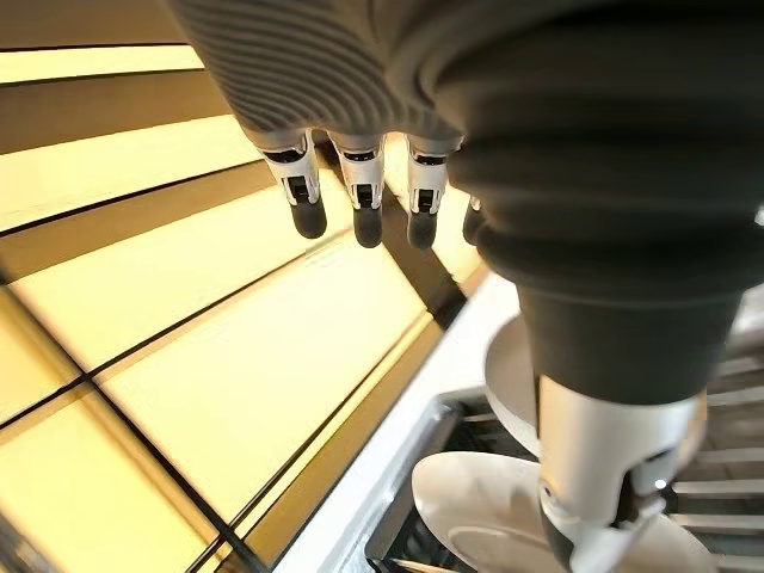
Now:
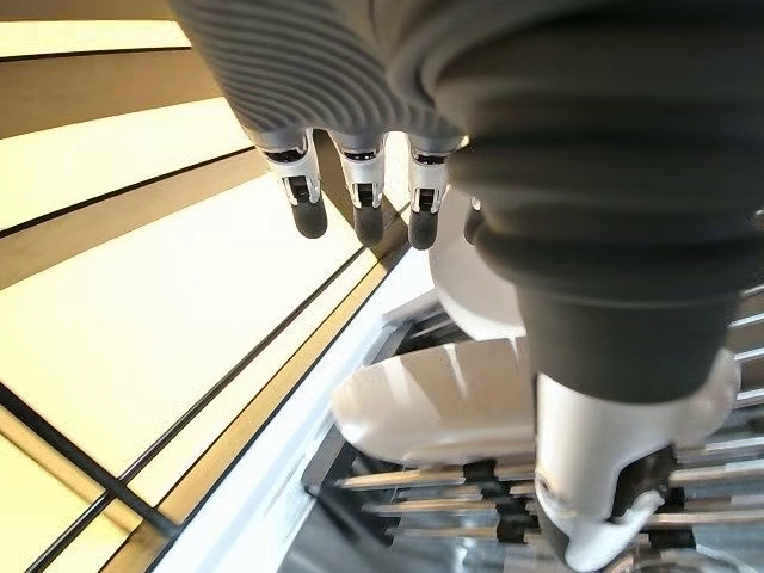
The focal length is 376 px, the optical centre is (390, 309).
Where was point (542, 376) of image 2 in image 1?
on the gripper
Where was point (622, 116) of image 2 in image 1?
on the gripper
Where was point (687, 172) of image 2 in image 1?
on the gripper
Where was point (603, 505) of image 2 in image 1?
on the gripper
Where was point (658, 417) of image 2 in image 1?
on the gripper
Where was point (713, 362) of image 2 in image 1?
on the gripper
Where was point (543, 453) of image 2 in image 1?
on the gripper
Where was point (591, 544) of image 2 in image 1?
on the gripper
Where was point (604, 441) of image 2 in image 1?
on the gripper
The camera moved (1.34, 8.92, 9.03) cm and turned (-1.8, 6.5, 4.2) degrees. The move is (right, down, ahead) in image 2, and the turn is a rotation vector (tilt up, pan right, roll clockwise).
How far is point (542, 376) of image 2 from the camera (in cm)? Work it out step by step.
In image 1: it moves with the camera, so can't triangulate
Depth by eye ≈ 7.7 cm
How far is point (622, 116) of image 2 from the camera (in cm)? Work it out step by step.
In image 1: it moves with the camera, so can't triangulate
Depth by eye ≈ 4.6 cm
